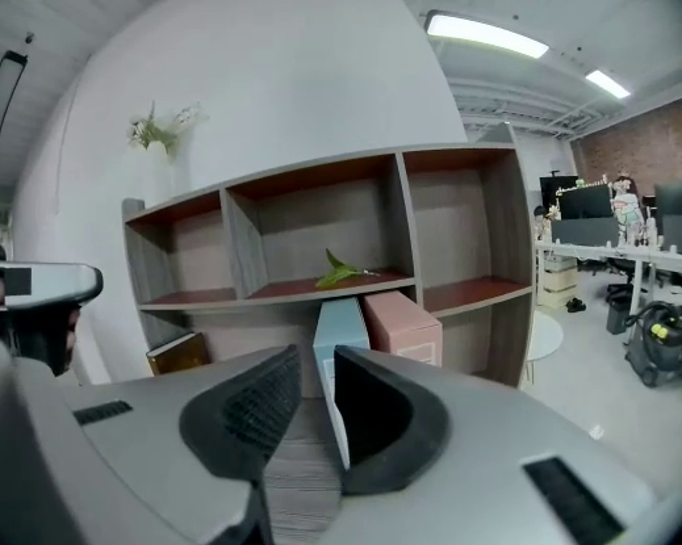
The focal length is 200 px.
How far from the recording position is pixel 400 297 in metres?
0.307

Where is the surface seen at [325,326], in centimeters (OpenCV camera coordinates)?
(-1.8, 6.6, 23.8)

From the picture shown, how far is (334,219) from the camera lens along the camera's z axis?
432 millimetres

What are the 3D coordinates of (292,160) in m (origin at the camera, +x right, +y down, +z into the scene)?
(-0.112, -0.264, 0.412)

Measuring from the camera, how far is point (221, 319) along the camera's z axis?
47.8cm

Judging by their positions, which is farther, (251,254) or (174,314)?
(174,314)

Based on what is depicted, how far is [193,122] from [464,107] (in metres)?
3.626

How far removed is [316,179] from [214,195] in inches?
7.92

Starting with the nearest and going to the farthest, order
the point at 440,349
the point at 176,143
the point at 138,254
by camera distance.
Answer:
the point at 440,349 → the point at 138,254 → the point at 176,143

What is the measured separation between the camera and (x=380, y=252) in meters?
0.443

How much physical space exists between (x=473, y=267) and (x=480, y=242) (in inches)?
2.45

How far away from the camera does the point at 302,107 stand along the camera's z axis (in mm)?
385

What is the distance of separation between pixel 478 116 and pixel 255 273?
13.563ft

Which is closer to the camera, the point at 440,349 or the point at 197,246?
the point at 440,349

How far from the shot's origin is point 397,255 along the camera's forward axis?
0.401 m

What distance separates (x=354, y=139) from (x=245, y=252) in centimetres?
35.4

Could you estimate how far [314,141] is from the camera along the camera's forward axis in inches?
15.86

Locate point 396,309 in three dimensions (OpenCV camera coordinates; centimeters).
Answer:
(7.4, 5.0, 26.4)

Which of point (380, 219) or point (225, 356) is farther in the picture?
point (225, 356)

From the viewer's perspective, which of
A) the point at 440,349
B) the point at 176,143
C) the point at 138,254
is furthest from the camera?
the point at 176,143

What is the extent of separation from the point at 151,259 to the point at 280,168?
43.8 centimetres

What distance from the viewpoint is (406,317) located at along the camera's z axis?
9.21 inches

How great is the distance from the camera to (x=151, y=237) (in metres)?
0.388
